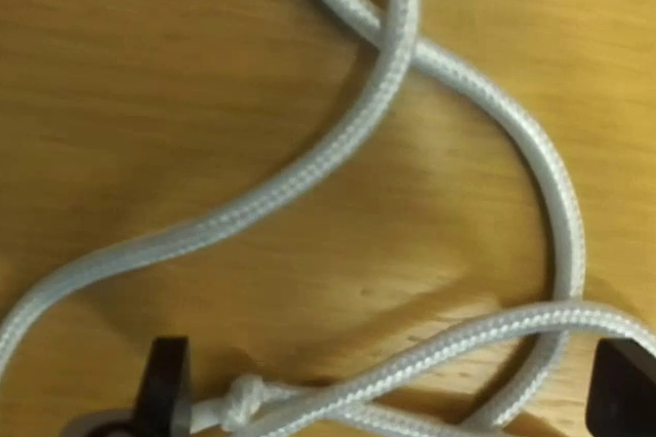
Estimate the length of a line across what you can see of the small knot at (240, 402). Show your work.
Real span ≈ 1.5 cm
Edge pixels: (223, 429), (258, 376)
Span in pixels = √((258 - 223)² + (429 - 376)²) = 64 px
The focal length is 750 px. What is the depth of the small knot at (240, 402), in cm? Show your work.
Distance from the camera = focal length · real span / span in pixels = 750 · 1.5 / 64 = 17.6 cm
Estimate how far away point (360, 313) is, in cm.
17.6
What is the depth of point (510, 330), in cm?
17.3
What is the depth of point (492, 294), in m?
0.18
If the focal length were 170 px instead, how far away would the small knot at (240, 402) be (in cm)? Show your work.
Distance from the camera = focal length · real span / span in pixels = 170 · 1.5 / 64 = 4.0 cm
